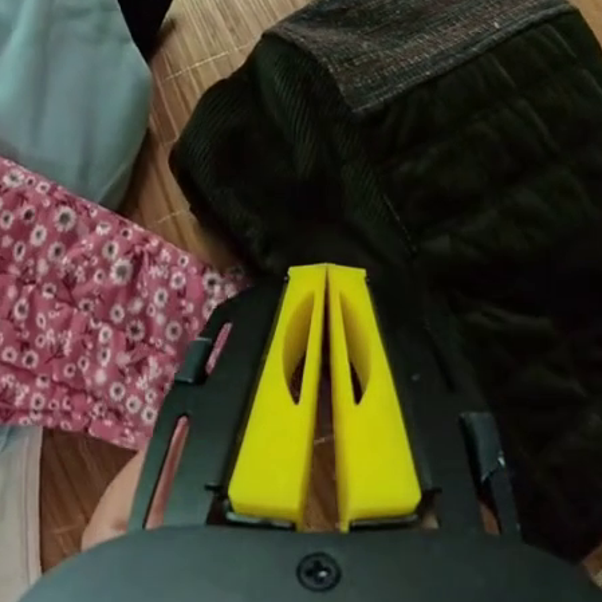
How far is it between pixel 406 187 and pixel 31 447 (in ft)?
0.949

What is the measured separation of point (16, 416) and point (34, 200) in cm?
11.9

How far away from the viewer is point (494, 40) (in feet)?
0.546

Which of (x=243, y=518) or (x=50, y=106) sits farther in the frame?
(x=50, y=106)

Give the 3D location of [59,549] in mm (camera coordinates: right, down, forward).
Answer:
(-182, 187, 215)

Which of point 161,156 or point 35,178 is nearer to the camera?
point 35,178

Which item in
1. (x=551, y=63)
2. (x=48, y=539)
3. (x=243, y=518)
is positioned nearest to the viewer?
(x=243, y=518)

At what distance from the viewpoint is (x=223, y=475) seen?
0.067 m

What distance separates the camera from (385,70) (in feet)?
0.577

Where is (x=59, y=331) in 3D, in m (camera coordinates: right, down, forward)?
(-0.129, 0.018, 0.180)

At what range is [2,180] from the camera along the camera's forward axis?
0.157 m

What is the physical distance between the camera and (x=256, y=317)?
100 millimetres

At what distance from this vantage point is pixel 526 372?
0.538 feet

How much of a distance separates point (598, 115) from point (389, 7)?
0.140m

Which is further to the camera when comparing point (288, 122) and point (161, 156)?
point (161, 156)

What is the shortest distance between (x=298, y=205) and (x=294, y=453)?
5.16 inches

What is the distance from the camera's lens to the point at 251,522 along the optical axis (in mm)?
63

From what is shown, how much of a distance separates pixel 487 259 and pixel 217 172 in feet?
0.446

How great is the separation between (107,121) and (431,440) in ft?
0.799

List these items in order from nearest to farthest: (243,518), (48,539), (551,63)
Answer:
1. (243,518)
2. (551,63)
3. (48,539)

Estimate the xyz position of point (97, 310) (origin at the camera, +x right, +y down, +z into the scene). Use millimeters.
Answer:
(-110, 6, 188)

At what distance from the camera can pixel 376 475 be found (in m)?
0.067

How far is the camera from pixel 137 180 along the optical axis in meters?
0.241
